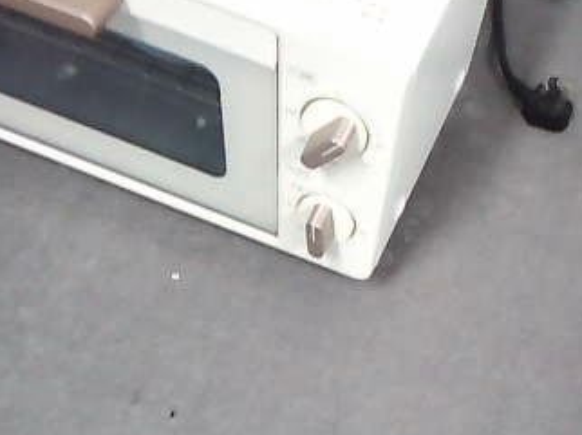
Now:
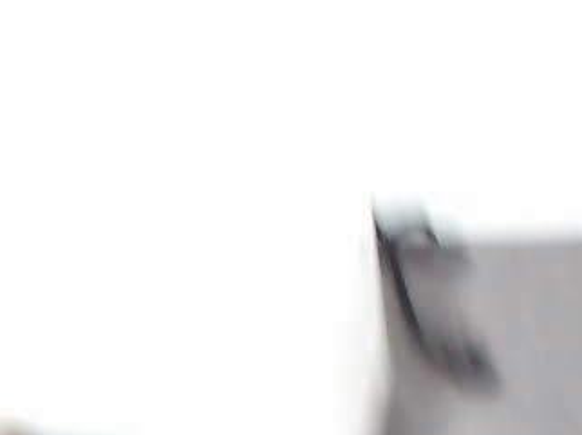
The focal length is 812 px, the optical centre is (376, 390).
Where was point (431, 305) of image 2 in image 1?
[523, 16]
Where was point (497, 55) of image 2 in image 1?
out of view
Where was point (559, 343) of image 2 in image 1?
out of view
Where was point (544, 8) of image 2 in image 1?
out of view
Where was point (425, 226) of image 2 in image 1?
out of view
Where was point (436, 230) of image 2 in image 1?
out of view
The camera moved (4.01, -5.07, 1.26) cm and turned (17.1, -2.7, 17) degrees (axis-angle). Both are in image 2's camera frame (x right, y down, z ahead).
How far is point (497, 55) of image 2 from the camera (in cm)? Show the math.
In image 1: out of view, so can't triangulate
Estimated depth ≈ 66.8 cm
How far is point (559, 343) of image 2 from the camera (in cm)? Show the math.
In image 1: out of view, so can't triangulate
Estimated depth ≈ 67.9 cm
